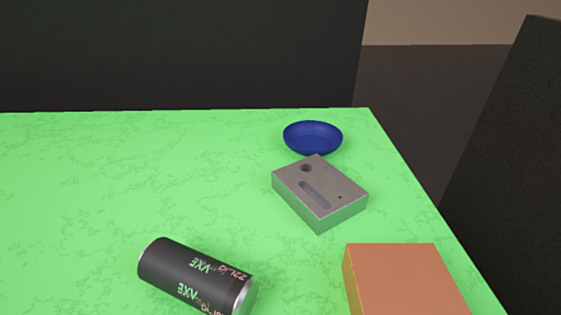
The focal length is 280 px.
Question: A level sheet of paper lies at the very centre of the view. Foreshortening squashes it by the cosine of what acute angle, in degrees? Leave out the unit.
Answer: 54

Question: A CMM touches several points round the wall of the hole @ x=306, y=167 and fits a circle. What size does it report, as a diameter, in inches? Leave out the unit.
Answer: 1

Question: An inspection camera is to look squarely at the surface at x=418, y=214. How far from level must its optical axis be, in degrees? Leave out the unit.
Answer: 90

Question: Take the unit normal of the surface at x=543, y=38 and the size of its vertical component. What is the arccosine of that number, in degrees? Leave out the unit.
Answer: 90

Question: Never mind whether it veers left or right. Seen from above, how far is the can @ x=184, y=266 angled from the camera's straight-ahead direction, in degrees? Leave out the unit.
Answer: 65

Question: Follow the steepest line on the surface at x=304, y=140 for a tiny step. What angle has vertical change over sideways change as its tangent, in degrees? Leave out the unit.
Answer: 0

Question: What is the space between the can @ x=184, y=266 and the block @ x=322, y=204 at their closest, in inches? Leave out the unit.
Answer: 4

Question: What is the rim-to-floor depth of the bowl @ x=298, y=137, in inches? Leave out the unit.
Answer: 1

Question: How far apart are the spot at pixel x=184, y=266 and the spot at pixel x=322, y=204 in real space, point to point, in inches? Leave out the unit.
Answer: 8

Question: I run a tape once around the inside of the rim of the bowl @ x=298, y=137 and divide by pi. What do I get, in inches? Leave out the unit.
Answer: 5

